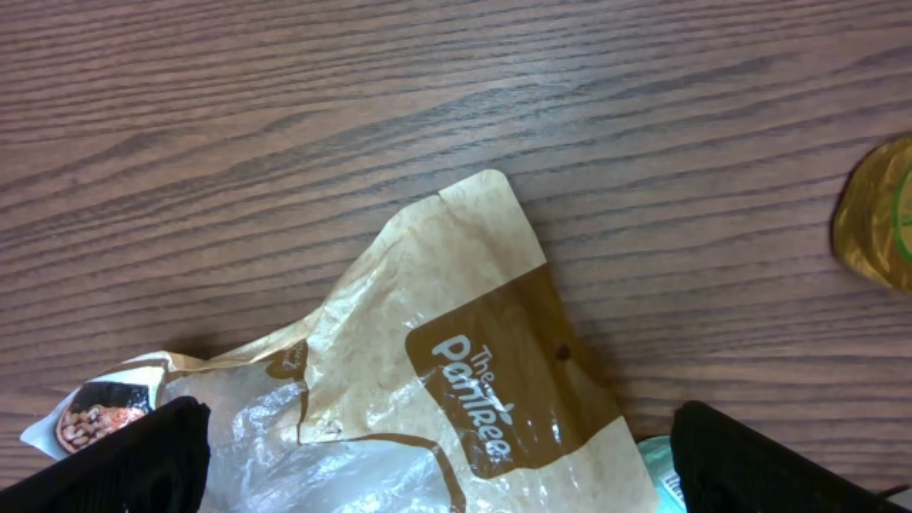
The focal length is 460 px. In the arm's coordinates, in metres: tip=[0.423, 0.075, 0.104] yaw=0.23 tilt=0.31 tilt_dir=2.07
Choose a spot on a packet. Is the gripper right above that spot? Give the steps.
Packet: pixel (872, 221)
Where the gripper would land: (469, 324)
Offset right in the picture ~ 0.145 m
Offset up in the picture ~ 0.038 m
Picture right, in the arm's axes = (cos(yaw), sin(yaw)) = (cos(0.23), sin(0.23)) = (0.974, 0.228)
Picture up, in the arm's axes = (-sin(yaw), cos(yaw)) = (-0.228, 0.974)
Move = offset right * picture right + offset up * picture up = 0.145 * (0.974, 0.228) + 0.038 * (-0.228, 0.974) = (0.133, 0.070) m
Goal = tip + move = (0.423, 0.075) + (0.133, 0.070) = (0.556, 0.145) m
Distance to move = sqrt(0.133**2 + 0.070**2) = 0.150 m
Lined up (within 0.02 m)? 0.150 >= 0.02, so no
